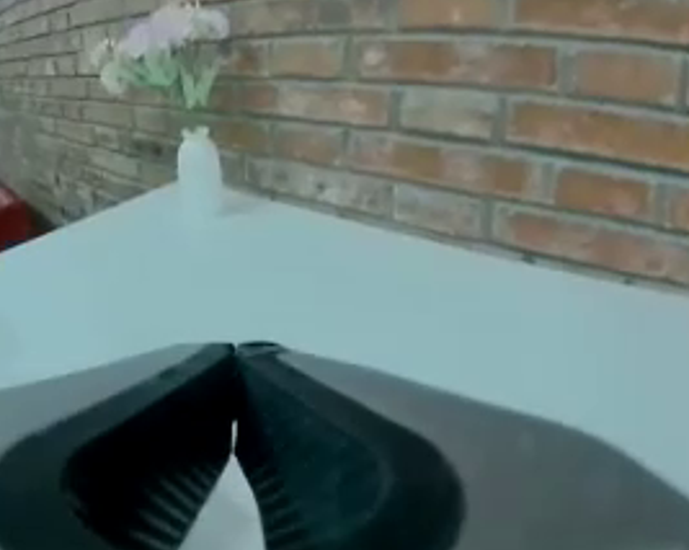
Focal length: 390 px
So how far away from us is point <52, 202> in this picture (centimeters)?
Close to 106.9 cm.

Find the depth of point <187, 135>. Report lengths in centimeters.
It's roughly 47.4 cm from the lens.

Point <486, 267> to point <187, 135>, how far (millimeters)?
It's about 417 mm.

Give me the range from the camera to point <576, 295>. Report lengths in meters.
0.426 m.

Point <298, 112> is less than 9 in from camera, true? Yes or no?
no

